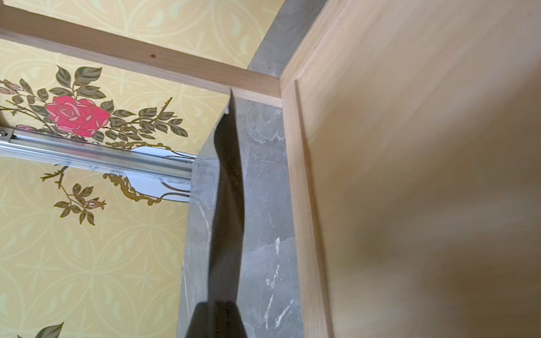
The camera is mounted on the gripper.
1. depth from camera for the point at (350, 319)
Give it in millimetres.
138 millimetres.
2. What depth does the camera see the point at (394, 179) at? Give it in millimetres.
130 millimetres.
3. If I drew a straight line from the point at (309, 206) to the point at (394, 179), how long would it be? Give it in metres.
0.053 metres.
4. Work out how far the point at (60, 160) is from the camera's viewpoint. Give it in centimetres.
57.7 centimetres.
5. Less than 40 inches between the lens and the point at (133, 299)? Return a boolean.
True
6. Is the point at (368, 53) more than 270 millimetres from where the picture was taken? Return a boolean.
False
